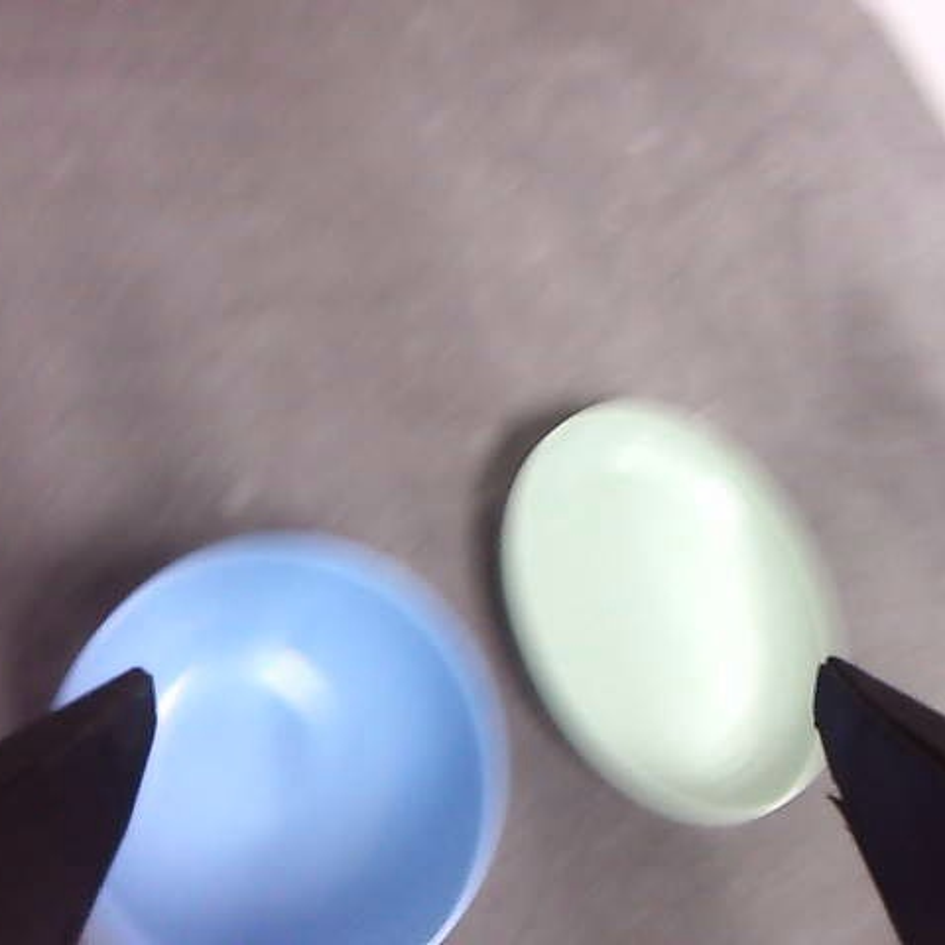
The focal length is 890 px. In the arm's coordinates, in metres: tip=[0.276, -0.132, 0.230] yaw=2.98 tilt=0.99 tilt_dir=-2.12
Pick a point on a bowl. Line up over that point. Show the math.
Bowl: pixel (288, 739)
Going straight down, the gripper lands at: (162, 863)
Error right in the picture ~ 0.036 m
Error up in the picture ~ 0.043 m
Picture right, in the arm's axes = (cos(yaw), sin(yaw)) = (cos(2.98), sin(2.98)) = (-0.987, 0.161)
Picture up, in the arm's axes = (-sin(yaw), cos(yaw)) = (-0.161, -0.987)
Move = error right * picture right + error up * picture up = 0.036 * (-0.987, 0.161) + 0.043 * (-0.161, -0.987) = (-0.042, -0.037) m
Target = tip + move = (0.276, -0.132) + (-0.042, -0.037) = (0.234, -0.169) m
Distance to move = sqrt((-0.042)**2 + (-0.037)**2) = 0.056 m
Lined up to begin with (within 0.02 m)? 0.056 >= 0.02, so no
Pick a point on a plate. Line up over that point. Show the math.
Plate: pixel (662, 601)
Going straight down, the gripper lands at: (162, 863)
Error right in the picture ~ 0.216 m
Error up in the picture ~ 0.131 m
Picture right, in the arm's axes = (cos(yaw), sin(yaw)) = (cos(2.98), sin(2.98)) = (-0.987, 0.161)
Picture up, in the arm's axes = (-sin(yaw), cos(yaw)) = (-0.161, -0.987)
Move = error right * picture right + error up * picture up = 0.216 * (-0.987, 0.161) + 0.131 * (-0.161, -0.987) = (-0.234, -0.095) m
Target = tip + move = (0.276, -0.132) + (-0.234, -0.095) = (0.042, -0.227) m
Distance to move = sqrt((-0.234)**2 + (-0.095)**2) = 0.253 m
Lined up to begin with (within 0.02 m)? 0.253 >= 0.02, so no
